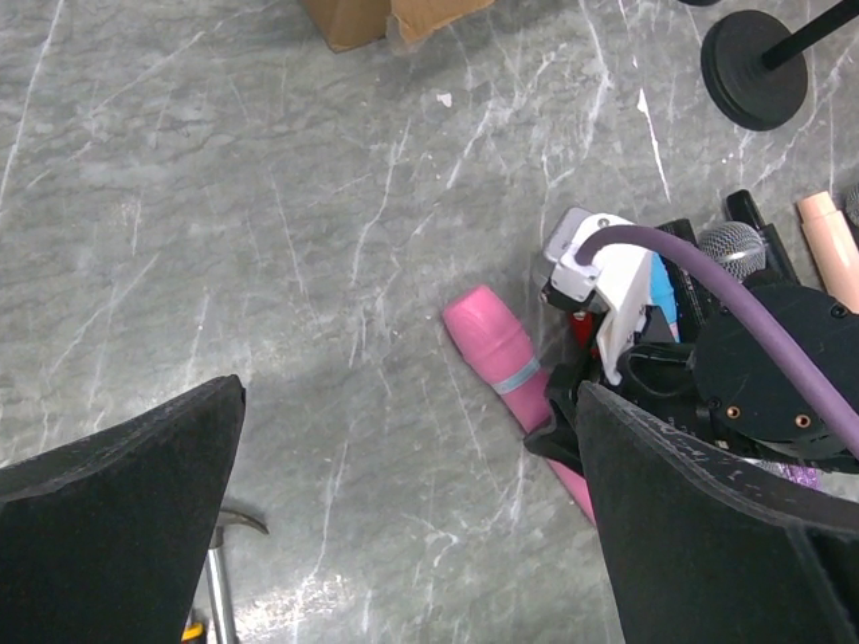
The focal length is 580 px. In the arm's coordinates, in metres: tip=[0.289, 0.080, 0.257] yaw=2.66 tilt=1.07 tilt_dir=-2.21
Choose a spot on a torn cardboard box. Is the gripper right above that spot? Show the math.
Torn cardboard box: pixel (360, 26)
Spot straight below the gripper: (323, 407)
Gap right in the picture ≈ 0.011 m
Gap up in the picture ≈ 0.257 m
Picture right, in the arm's axes = (cos(yaw), sin(yaw)) = (cos(2.66), sin(2.66)) = (-0.886, 0.463)
Picture up, in the arm's axes = (-sin(yaw), cos(yaw)) = (-0.463, -0.886)
Move = gap right × picture right + gap up × picture up = 0.011 × (-0.886, 0.463) + 0.257 × (-0.463, -0.886) = (-0.129, -0.223) m
New position = tip + move = (0.289, 0.080) + (-0.129, -0.223) = (0.160, -0.143) m
Distance to move = √((-0.129)² + (-0.223)²) = 0.258 m
Lined up (within 0.02 m)? 0.258 ≥ 0.02, so no
